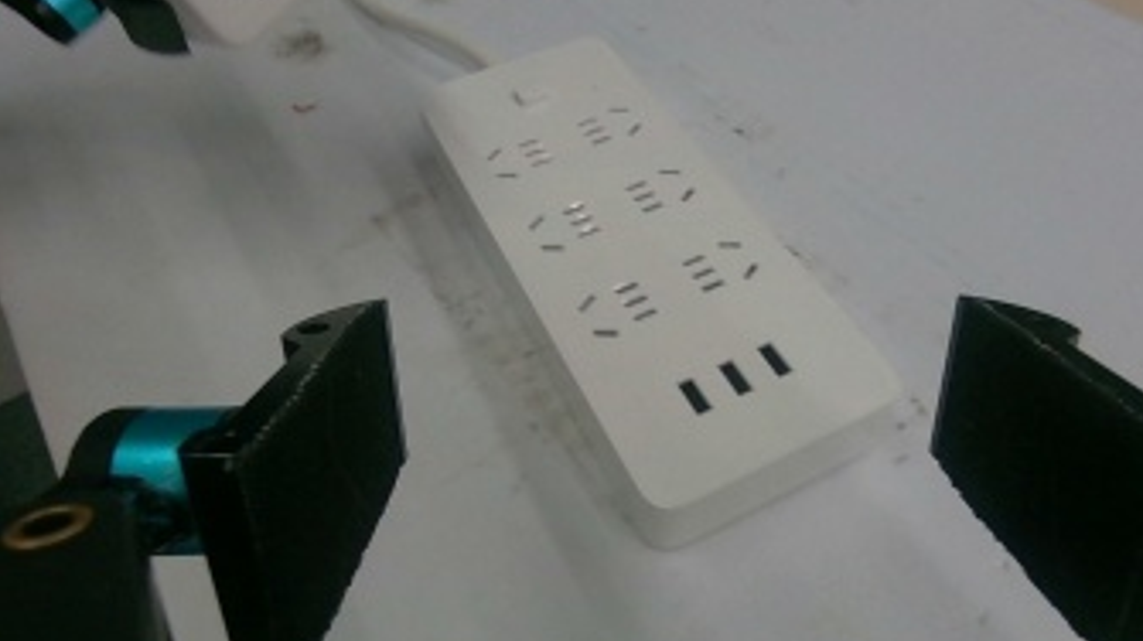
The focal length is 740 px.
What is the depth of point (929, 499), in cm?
22.7
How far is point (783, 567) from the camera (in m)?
0.218
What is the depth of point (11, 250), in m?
0.311
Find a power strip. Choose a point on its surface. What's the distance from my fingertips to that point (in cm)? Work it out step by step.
Where the fingertips would meet: at (668, 427), depth: about 11.2 cm
Power strip: at (735, 386), depth: about 21.8 cm
Ahead = object depth - fingertip depth = 21.8 - 11.2 = 10.6 cm
Right of the fingertips: about 2.8 cm
Down from the fingertips: about -0.6 cm
Distance = sqrt(ahead^2 + right^2 + down^2) = sqrt(10.6^2 + 2.8^2 + (-0.6)^2) = 11.0 cm
